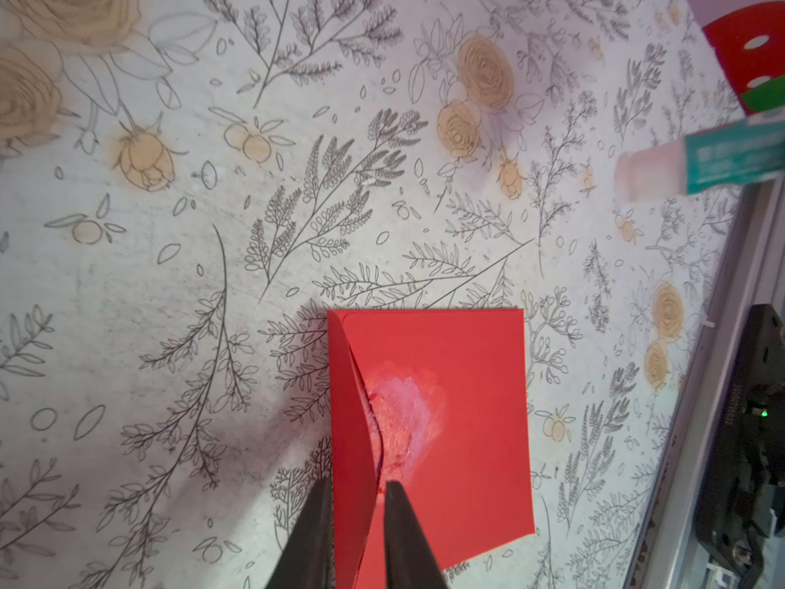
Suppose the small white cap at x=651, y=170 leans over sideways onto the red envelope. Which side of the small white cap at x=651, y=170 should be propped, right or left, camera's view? Left.
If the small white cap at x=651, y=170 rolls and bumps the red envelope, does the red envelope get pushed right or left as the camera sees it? Left.
